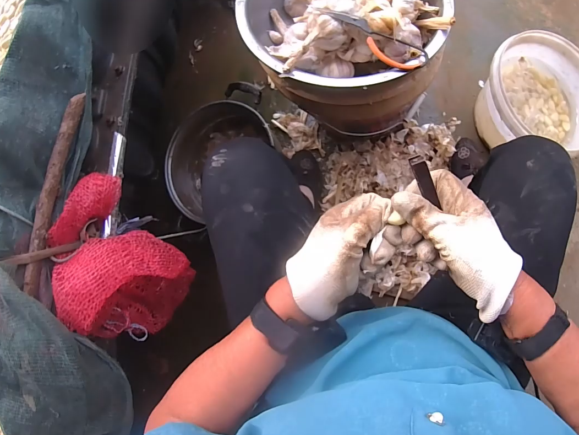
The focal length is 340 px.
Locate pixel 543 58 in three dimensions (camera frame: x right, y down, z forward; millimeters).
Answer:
(567, -377, 546)

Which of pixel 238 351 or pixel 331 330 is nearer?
pixel 238 351

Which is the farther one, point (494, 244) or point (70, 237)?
point (70, 237)

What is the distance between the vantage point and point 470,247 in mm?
242

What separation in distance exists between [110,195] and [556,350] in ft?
1.755

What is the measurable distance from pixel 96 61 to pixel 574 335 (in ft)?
2.267

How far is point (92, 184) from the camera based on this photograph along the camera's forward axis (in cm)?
38.8

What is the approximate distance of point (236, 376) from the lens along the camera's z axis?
286mm

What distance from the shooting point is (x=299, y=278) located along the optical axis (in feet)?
0.960

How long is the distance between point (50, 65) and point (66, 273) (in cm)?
28.1

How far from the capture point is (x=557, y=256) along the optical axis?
0.981 feet

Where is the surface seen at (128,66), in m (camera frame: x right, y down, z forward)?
(-0.247, -0.228, 0.433)

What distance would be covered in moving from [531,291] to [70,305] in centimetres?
47.8

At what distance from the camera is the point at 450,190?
10.62 inches

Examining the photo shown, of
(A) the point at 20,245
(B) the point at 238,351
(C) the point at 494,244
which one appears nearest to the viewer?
(C) the point at 494,244

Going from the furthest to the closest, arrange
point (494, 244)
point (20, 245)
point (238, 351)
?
1. point (20, 245)
2. point (238, 351)
3. point (494, 244)

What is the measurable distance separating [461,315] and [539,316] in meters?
0.141

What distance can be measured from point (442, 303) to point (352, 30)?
15.15 inches

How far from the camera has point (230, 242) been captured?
1.287ft

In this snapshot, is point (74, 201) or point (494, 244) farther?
point (74, 201)

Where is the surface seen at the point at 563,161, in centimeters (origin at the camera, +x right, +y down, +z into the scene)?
(30.6, -6.8, 28.4)

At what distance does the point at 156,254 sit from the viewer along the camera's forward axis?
0.415 meters

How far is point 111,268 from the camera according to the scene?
35.1cm
